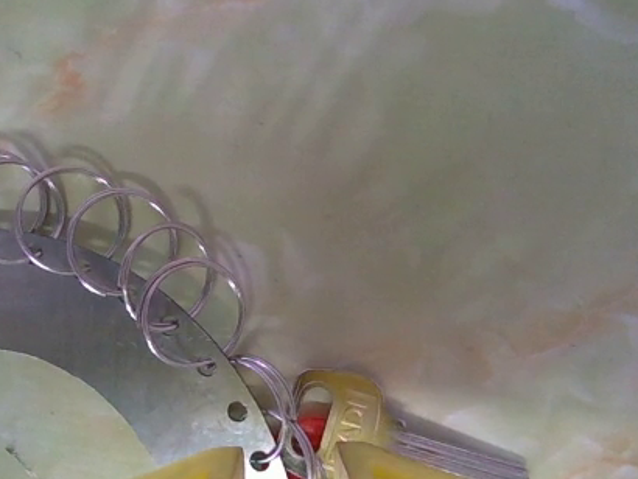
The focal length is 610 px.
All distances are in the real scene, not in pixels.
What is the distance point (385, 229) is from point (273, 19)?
5.1 cm

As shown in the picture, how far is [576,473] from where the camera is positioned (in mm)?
131

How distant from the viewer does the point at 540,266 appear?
0.129 meters

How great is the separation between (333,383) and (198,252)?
0.041 m

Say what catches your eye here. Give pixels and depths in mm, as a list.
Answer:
- red-tagged key (316, 425): 132 mm

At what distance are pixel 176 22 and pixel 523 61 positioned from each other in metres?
0.073

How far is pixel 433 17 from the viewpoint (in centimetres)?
12.6

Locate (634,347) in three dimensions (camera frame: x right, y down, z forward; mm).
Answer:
(65, 22, 129)

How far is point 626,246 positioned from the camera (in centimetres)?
12.8

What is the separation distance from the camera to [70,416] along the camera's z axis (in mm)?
136

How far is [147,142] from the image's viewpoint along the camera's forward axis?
0.430ft

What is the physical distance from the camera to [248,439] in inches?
5.22

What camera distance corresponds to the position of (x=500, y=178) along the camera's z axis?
0.128 meters

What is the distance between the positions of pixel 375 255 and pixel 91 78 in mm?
74

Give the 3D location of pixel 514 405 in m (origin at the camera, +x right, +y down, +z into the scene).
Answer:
(0.041, 0.035, 0.131)
